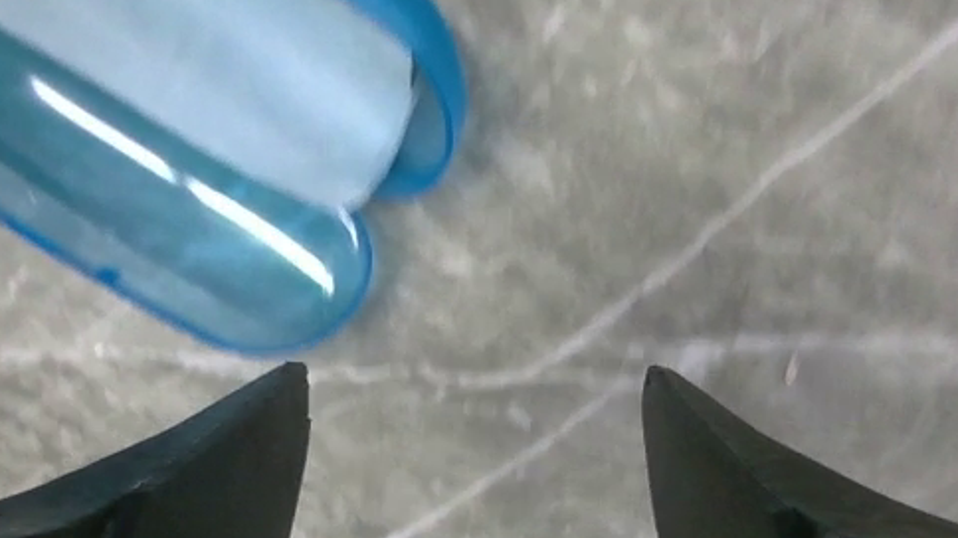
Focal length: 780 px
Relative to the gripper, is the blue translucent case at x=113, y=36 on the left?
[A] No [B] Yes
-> [B] Yes
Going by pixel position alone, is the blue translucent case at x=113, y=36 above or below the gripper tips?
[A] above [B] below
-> [A] above
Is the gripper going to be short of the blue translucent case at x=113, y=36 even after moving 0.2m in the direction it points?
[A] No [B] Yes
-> [A] No
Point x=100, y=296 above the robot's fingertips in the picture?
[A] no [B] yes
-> [B] yes
